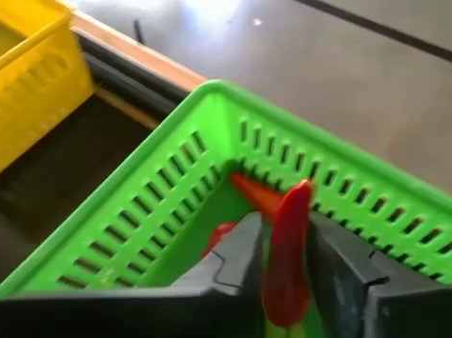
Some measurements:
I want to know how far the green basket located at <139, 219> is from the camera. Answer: 123mm
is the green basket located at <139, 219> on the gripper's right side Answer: Nope
